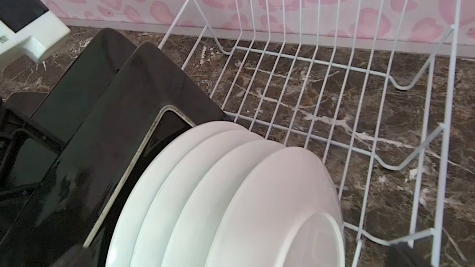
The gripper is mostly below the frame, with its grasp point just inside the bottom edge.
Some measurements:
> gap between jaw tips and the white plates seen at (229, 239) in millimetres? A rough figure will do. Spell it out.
one hundred millimetres
